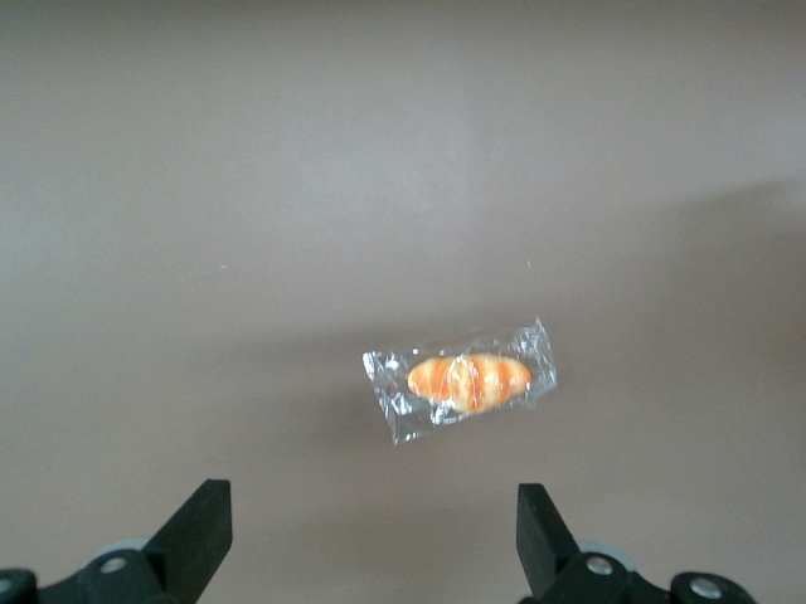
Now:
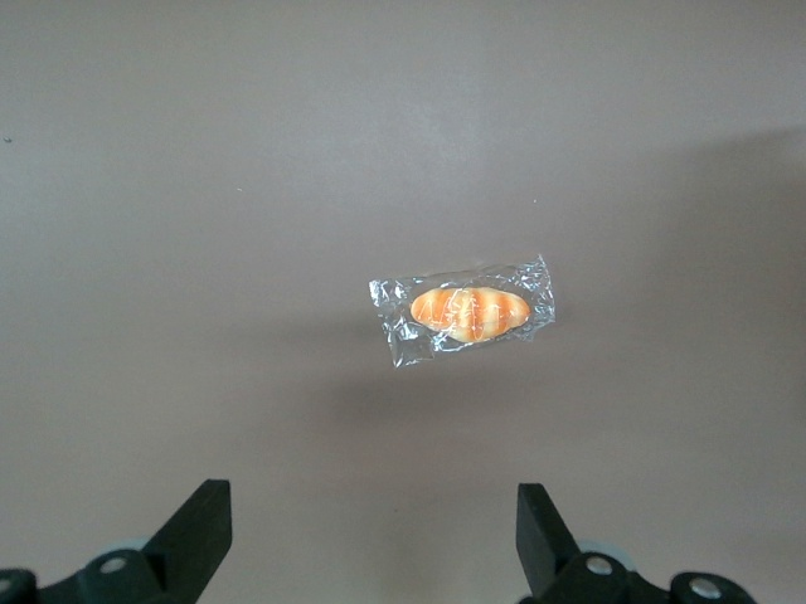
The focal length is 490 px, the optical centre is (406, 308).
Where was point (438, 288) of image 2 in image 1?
[435, 358]
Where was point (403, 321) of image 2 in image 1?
[401, 394]
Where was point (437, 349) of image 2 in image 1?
[437, 421]
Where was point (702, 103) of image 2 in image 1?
[688, 161]
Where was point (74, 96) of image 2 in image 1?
[47, 178]
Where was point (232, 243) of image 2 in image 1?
[217, 321]
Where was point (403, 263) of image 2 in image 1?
[397, 332]
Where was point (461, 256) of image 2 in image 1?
[457, 323]
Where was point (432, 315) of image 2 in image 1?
[431, 387]
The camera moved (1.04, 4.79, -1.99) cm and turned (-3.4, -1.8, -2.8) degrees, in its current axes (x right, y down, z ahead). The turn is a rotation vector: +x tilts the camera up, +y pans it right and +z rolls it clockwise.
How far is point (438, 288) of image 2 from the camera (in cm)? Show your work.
In image 1: (435, 358)
Lens distortion: small
Corrected for the turn = (435, 358) rotated by (3.4, 1.8, 2.8) degrees = (449, 331)
Parallax in y = 331 - 288 = 43 px
Pixels from centre = 331 - 308 = 23 px
Depth = (focal length × move down - pixels from centre × move ahead) / parallax = (490 × 4.79 - 23 × (-1.99)) / 43 = (2347.1 - (-45.77)) / 43 = 2392.87 / 43 = 55.6 cm
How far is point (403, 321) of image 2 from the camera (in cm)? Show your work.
In image 1: (401, 394)
Lens distortion: small
Corrected for the turn = (401, 394) rotated by (3.4, 1.8, 2.8) degrees = (413, 364)
Parallax in y = 364 - 321 = 43 px
Pixels from centre = 364 - 308 = 56 px
Depth = (focal length × move down - pixels from centre × move ahead) / parallax = (490 × 4.79 - 56 × (-1.99)) / 43 = (2347.1 - (-111.44)) / 43 = 2458.54 / 43 = 57.2 cm
